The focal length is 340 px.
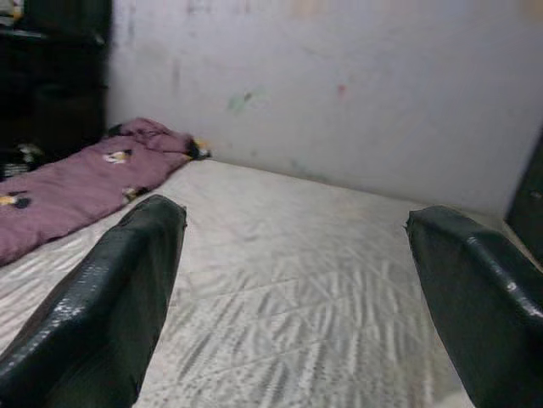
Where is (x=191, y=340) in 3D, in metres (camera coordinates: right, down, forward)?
(-0.148, 0.261, 0.645)

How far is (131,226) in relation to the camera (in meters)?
0.07

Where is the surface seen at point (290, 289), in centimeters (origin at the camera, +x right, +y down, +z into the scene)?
(4.6, 20.8, 80.7)

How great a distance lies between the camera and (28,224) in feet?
2.97

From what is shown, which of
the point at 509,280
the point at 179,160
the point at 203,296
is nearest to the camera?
the point at 509,280

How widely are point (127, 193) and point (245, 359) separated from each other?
732mm

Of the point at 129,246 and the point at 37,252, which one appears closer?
the point at 129,246

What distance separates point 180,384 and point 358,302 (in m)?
0.42

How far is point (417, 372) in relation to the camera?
63.4 cm

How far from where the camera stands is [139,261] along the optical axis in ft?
0.22

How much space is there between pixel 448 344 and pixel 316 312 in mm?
698

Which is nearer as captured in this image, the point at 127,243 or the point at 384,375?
the point at 127,243

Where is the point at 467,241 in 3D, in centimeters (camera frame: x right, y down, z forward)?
(4.2, 0.9, 7.4)

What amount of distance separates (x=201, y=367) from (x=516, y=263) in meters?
0.62

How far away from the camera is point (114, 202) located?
3.540 feet

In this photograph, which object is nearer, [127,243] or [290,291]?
[127,243]

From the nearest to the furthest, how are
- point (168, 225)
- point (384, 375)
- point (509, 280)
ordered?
point (509, 280) < point (168, 225) < point (384, 375)

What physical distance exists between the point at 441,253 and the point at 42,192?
49.31 inches

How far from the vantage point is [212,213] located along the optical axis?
3.637ft

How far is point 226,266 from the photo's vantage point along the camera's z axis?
0.86 metres

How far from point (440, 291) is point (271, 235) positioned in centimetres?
93.9

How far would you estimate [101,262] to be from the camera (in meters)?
0.06

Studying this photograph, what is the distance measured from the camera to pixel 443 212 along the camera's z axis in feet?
0.30
